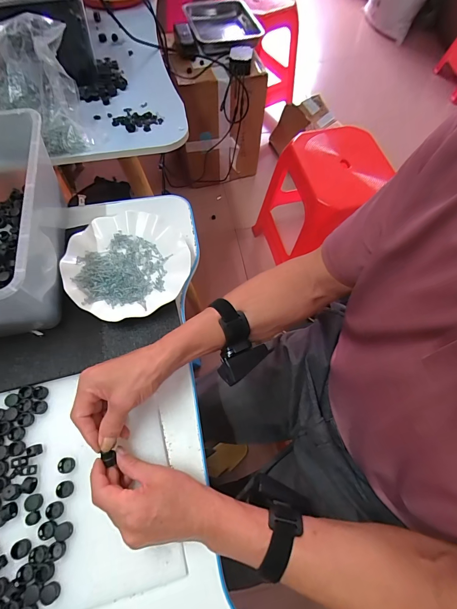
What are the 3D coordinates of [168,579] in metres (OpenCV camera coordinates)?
(-0.066, 0.302, 0.338)

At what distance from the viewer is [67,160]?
0.517 m

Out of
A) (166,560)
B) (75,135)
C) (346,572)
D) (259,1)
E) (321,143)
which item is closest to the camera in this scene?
(346,572)

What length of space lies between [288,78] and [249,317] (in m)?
1.545

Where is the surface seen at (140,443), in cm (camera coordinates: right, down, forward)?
(-11.2, 17.6, 39.1)

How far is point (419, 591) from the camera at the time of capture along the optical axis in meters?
0.265

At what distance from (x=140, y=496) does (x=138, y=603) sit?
13.1 centimetres

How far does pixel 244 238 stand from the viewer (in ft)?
4.340

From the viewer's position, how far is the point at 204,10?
1.181 meters

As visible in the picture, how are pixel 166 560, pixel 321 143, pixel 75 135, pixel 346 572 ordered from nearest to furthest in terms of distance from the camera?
pixel 346 572 → pixel 166 560 → pixel 75 135 → pixel 321 143

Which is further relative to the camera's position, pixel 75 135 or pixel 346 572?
pixel 75 135

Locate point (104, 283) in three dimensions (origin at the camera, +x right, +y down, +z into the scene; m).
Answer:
(-0.181, -0.031, 0.450)

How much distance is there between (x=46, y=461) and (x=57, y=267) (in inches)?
10.16

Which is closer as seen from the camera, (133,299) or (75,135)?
(133,299)

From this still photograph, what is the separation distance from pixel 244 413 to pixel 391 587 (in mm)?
301

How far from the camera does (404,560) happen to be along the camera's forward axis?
28.5 centimetres

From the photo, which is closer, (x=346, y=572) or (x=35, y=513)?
(x=346, y=572)

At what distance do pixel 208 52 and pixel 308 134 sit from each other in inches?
18.77

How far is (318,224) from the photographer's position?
2.706 ft

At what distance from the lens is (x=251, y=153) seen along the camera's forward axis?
139.9cm

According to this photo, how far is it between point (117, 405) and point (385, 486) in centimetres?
34.2

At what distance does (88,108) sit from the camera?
0.574 m

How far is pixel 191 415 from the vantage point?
1.359ft
